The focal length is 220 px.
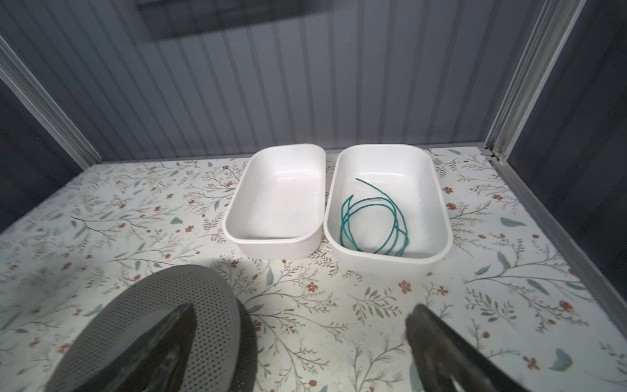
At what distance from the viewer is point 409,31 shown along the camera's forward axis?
416mm

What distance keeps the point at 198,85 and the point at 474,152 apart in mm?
660

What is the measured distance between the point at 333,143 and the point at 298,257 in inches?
13.41

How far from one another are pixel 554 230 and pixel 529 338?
212mm

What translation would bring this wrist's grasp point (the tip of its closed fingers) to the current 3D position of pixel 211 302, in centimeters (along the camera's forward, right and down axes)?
(16.3, -10.5, 7.2)

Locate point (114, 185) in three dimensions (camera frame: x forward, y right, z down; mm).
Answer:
(607, -519, -15)

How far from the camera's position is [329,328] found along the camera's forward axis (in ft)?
0.918

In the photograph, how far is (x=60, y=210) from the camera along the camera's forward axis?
560 mm

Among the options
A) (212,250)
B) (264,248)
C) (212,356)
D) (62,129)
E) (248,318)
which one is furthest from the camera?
(62,129)

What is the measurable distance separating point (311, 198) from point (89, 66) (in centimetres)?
65.1

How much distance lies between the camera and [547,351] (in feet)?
0.764

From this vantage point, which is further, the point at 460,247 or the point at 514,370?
the point at 460,247

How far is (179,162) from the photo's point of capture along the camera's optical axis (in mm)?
642

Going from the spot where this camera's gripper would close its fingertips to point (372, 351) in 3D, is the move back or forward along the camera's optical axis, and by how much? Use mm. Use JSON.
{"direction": "forward", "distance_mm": 162}

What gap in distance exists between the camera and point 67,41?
1.737 feet

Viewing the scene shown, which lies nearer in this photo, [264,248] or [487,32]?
[264,248]

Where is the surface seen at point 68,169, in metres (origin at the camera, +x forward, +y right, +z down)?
(0.701, -0.748, -0.064)

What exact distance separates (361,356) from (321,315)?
0.062 m

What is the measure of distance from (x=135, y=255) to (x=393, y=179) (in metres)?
0.521

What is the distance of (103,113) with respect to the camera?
646 millimetres

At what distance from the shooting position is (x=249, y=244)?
317 millimetres

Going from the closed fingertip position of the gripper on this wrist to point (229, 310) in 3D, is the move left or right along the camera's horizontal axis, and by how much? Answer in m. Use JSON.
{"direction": "left", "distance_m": 0.080}

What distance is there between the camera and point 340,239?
0.351 metres

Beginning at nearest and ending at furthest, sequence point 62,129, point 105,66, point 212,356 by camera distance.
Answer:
point 212,356, point 105,66, point 62,129

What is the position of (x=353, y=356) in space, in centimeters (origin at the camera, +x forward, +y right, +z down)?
(25.6, 5.9, 18.0)

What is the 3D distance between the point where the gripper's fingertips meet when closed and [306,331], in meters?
0.221
